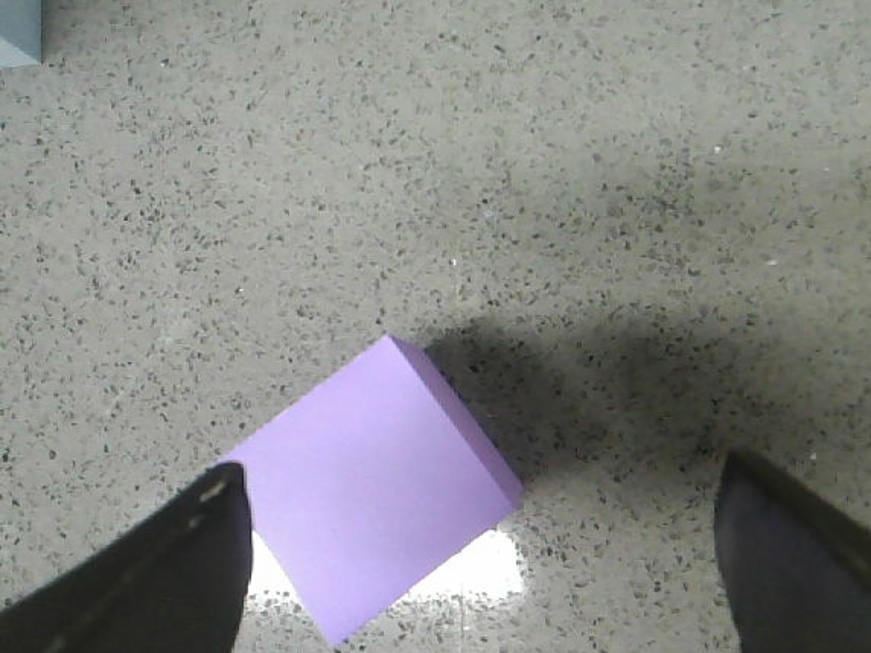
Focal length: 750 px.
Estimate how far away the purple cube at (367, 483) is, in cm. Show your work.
Actual size ≈ 5.7 cm
Edges: (304, 397), (430, 569)
Size in pixels = √((430 - 304)² + (569 - 397)²) = 213 px
Depth = focal length × actual size / size in pixels = 750 × 5.7 / 213 = 20.1 cm
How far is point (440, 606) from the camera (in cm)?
25.4
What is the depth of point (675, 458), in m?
0.254
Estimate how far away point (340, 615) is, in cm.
19.7
